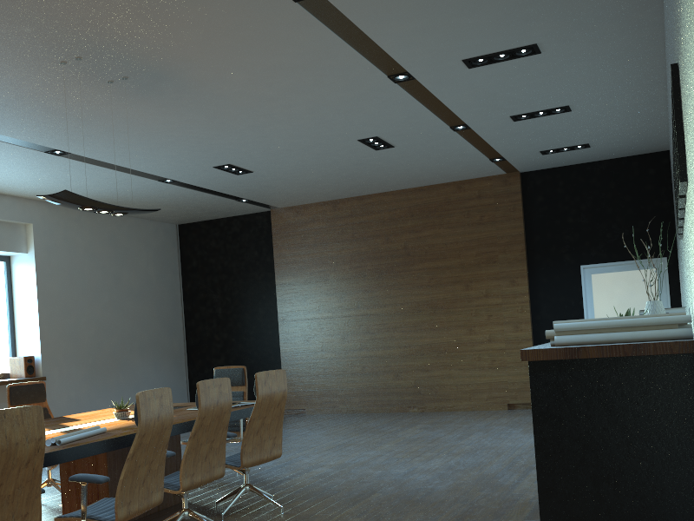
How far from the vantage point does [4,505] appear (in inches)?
142

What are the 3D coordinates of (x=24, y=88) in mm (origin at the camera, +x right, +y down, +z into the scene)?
(-2827, -1507, 6764)

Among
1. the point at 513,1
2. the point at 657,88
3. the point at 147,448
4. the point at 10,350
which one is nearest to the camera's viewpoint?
the point at 147,448

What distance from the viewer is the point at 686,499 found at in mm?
3377

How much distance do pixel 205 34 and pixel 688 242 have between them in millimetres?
3789

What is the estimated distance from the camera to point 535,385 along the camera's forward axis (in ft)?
12.0

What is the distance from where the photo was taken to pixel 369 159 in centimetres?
1060

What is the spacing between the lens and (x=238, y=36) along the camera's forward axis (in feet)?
19.8

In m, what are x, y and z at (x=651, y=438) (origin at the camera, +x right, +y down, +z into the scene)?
(1.36, 0.79, 3.45)

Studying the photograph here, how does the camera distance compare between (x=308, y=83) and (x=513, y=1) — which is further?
(x=308, y=83)

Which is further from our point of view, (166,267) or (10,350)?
(166,267)

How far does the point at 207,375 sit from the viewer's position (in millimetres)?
14394

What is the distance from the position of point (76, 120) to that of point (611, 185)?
25.7 feet

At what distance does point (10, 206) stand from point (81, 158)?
2450 mm

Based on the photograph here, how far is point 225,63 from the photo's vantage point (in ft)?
21.7

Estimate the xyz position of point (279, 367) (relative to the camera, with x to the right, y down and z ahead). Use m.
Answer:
(-1.22, 1.94, 13.81)

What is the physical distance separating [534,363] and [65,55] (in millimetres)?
4486

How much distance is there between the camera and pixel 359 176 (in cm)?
1170

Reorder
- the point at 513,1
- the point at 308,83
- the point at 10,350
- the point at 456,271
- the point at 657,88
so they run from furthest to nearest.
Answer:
the point at 456,271, the point at 10,350, the point at 657,88, the point at 308,83, the point at 513,1

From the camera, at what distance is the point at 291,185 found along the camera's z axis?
11.9 meters

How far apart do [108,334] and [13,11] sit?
811 centimetres

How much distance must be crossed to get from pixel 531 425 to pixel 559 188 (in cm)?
391

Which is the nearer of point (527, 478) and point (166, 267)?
point (527, 478)
